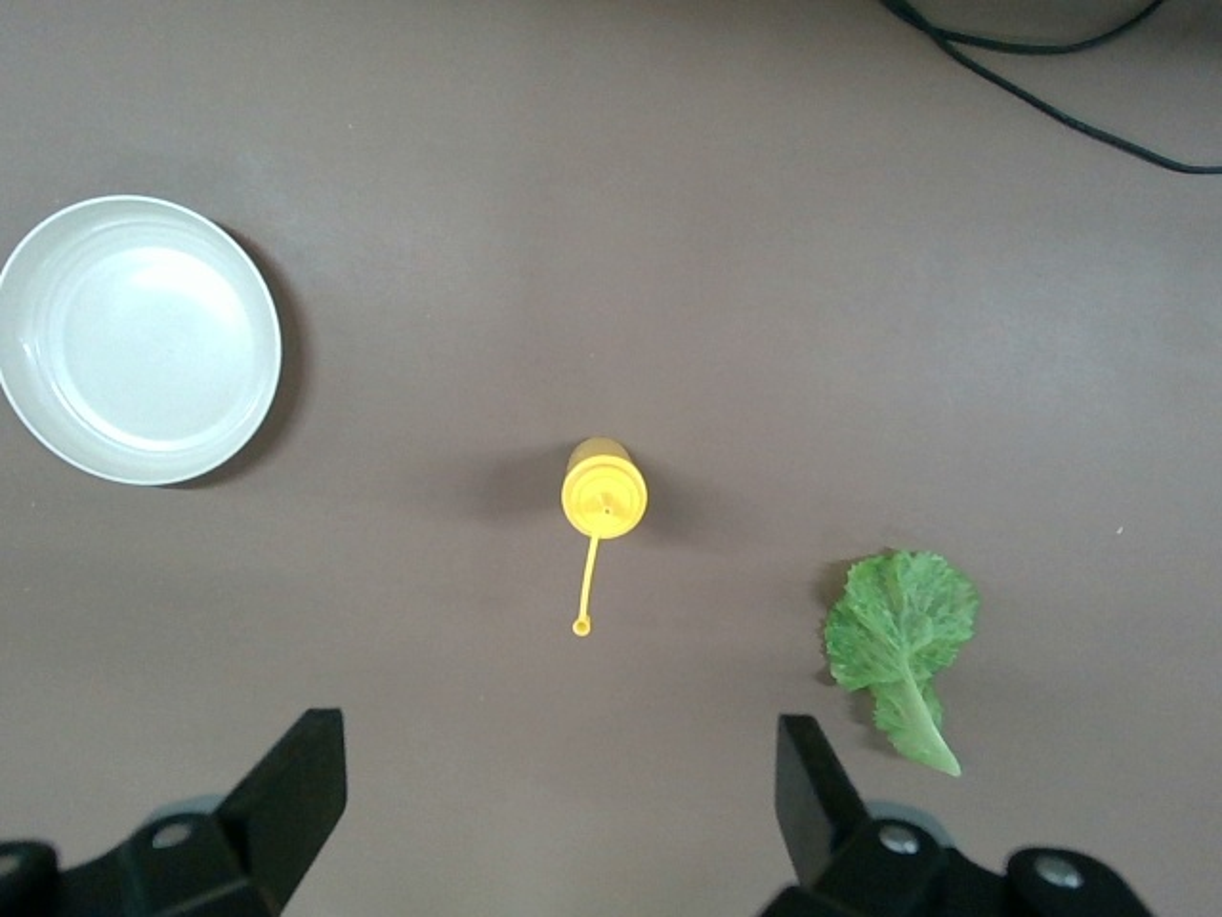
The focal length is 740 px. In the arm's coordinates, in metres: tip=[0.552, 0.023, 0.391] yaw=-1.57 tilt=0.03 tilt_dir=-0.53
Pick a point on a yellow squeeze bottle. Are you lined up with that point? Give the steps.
Yellow squeeze bottle: at (604, 495)
Where the gripper would land: (584, 531)
Error right in the image ≈ 0.011 m
Error up in the image ≈ 0.020 m
Image right, in the arm's axes = (cos(yaw), sin(yaw)) = (cos(-1.57), sin(-1.57)) = (0.001, -1.000)
Image up, in the arm's axes = (-sin(yaw), cos(yaw)) = (1.000, 0.001)
Move = error right × image right + error up × image up = 0.011 × (0.001, -1.000) + 0.020 × (1.000, 0.001) = (0.020, -0.011) m
Target = tip + move = (0.552, 0.023) + (0.020, -0.011) = (0.572, 0.012) m
Length of the move = √(0.020² + (-0.011)²) = 0.023 m
Lined up (within 0.02 m)? 0.023 ≥ 0.02, so no
